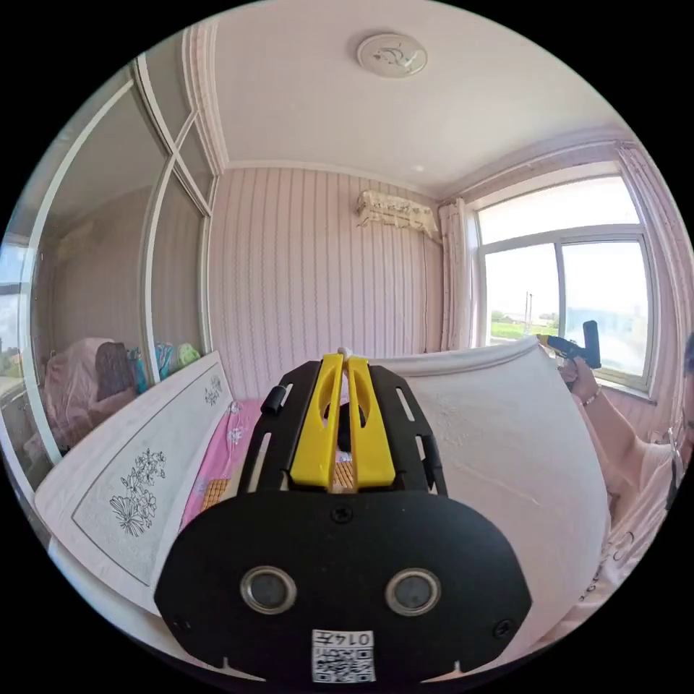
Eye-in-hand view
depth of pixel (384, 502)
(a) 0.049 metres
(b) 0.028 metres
a
